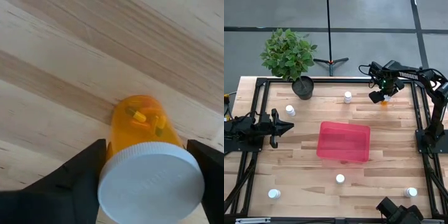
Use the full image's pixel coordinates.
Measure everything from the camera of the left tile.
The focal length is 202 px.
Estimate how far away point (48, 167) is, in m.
0.157
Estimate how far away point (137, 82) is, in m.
0.133
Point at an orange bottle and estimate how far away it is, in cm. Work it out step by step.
Location: (144, 163)
Edges: (106, 159), (195, 159)
Span in the image = 195 − 106 = 89 px
True span ≈ 3.6 cm
Distance = focal length × true span / span in the image = 202 × 3.6 / 89 = 8.2 cm
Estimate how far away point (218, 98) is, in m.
0.144
